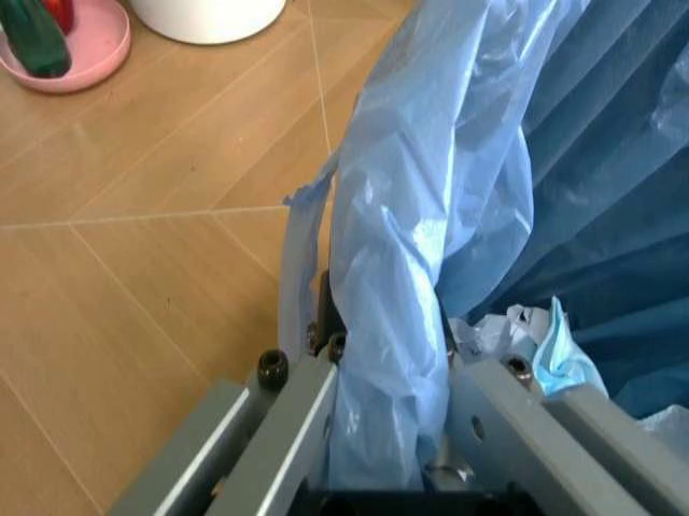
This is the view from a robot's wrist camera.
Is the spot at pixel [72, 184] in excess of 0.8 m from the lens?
No.
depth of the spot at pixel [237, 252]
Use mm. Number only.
497
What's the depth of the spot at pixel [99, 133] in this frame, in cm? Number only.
55.6
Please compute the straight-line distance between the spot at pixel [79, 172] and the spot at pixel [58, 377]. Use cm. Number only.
24.6
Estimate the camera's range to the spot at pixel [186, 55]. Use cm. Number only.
66.0
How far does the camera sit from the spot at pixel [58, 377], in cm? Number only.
39.8
